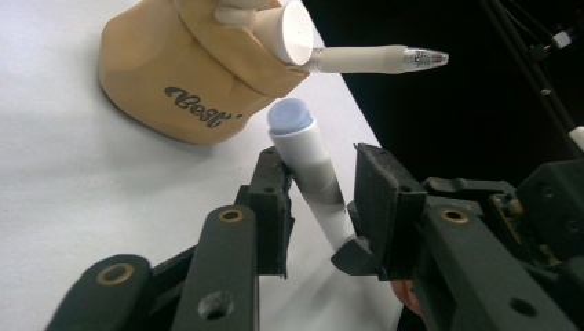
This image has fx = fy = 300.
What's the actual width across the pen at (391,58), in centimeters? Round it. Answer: 1cm
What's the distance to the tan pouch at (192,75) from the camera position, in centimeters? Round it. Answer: 13cm
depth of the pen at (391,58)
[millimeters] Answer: 124mm
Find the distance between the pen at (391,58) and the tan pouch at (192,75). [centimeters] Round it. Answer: 9cm
